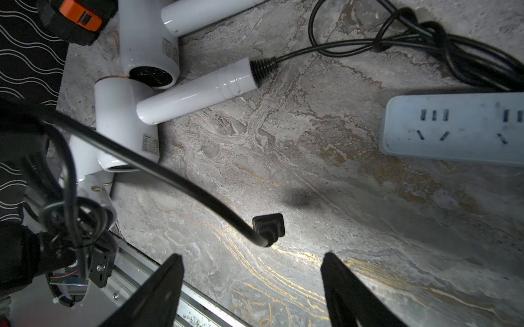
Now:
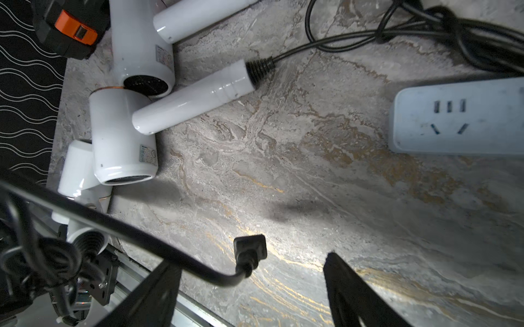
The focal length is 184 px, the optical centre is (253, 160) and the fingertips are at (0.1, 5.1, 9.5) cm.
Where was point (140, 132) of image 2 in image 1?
[143, 121]
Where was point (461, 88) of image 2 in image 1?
[445, 99]
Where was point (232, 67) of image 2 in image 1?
[237, 64]
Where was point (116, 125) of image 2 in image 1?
[121, 114]
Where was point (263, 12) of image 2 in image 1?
[269, 12]
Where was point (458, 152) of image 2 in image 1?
[440, 157]
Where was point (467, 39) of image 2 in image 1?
[455, 54]
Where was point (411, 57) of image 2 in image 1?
[405, 66]
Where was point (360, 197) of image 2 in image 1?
[350, 194]
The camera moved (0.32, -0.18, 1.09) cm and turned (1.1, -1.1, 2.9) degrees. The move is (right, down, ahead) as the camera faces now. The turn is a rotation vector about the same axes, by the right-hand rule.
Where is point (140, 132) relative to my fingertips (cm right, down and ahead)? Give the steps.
Same point in image 1: (143, 121)
Lens distortion: small
Without the rotation = (143, 121) rotated by (-1.1, 1.1, -2.9) degrees = (146, 131)
Disparity in x = 146 − 140 = 6 px, too small to triangulate
Depth ≈ 25.2 cm
Right of the camera ≈ -15.6 cm
Down from the camera ≈ -3.6 cm
From the fingertips = (right, down, depth) − fingertips = (-15.6, -3.6, 25.2) − (0.1, 5.1, 9.5) = (-15.7, -8.7, 15.7) cm
Would closing now pinch that exact spot? no
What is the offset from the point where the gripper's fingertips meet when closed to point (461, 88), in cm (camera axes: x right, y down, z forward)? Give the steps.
Same point in image 1: (445, 99)
Lens distortion: small
Without the rotation = (445, 99) rotated by (-1.1, 1.1, -2.9) degrees = (448, 92)
Disparity in x = 448 − 461 = -13 px
Pixels from centre = 448 − 253 = 195 px
Depth = (focal length × move right − pixels from centre × move ahead) ÷ disparity = (184 × 0.32 − 195 × 1.09) ÷ (-13) = (58.88 − 212.55) ÷ (-13) = -153.67 ÷ (-13) = 11.8 cm
Right of the camera ≈ 13.4 cm
Down from the camera ≈ -4.3 cm
From the fingertips = (right, down, depth) − fingertips = (13.4, -4.3, 11.8) − (0.1, 5.1, 9.5) = (13.3, -9.4, 2.3) cm
Would closing now pinch that exact spot? no
